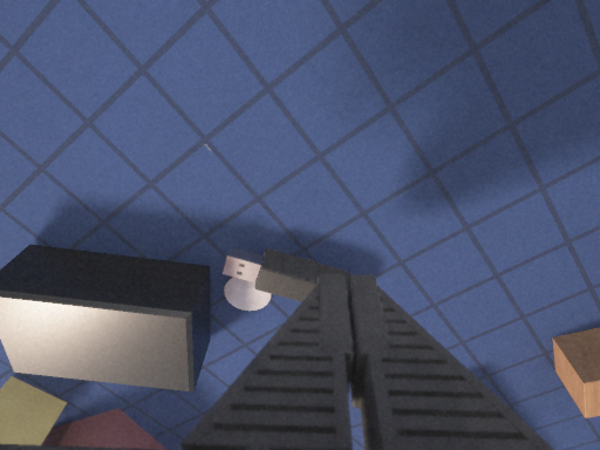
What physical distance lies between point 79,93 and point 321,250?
3.50 inches

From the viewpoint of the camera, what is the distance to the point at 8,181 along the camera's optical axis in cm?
12.6

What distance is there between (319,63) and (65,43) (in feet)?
0.23

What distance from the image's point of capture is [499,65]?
0.334 feet

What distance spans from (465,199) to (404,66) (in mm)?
47

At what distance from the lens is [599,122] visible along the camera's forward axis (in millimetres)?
108

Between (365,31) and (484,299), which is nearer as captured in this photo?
(365,31)

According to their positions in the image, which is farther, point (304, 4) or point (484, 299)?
point (484, 299)

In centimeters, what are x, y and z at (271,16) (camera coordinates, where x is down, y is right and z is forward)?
(-5.3, -0.7, 9.8)

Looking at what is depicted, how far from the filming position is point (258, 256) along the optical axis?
131 mm

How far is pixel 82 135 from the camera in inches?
4.59

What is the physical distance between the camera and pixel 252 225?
0.13m

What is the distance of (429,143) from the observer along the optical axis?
11.4cm

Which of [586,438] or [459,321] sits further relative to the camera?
[586,438]

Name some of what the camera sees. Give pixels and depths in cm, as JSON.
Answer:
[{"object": "plug", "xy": [278, 272], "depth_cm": 12.6}, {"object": "cube", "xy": [580, 368], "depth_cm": 13.8}, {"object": "block", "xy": [106, 316], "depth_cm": 11.9}, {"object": "coin", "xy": [245, 294], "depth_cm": 14.5}]

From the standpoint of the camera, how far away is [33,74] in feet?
0.35

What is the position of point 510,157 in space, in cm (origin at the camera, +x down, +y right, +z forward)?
(-2.0, 6.3, 11.5)

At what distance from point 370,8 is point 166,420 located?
0.654 feet
